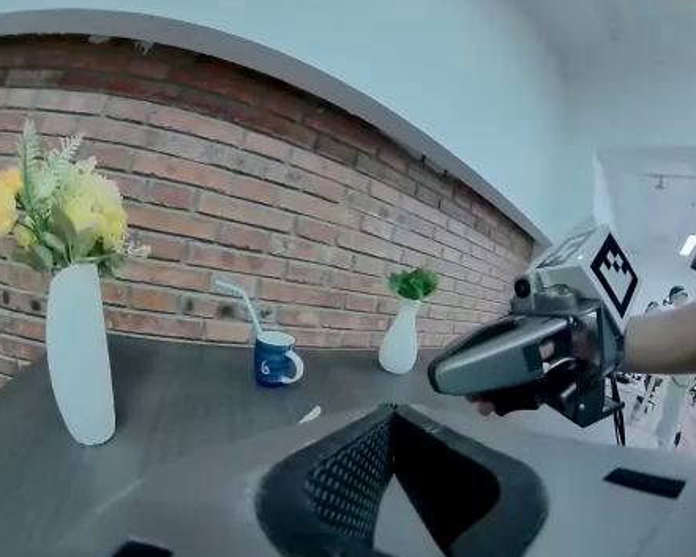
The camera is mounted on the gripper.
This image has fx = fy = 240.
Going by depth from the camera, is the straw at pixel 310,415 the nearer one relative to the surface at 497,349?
nope

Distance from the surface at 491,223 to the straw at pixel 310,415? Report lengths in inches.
About 43.6 in apart.

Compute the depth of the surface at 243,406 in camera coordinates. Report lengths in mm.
About 362 mm from the camera.

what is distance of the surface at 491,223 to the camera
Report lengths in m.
1.002 m from the camera.

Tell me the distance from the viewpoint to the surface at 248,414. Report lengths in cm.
Looks like 34.4 cm.

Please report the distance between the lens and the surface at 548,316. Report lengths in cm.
13.7 cm or so.

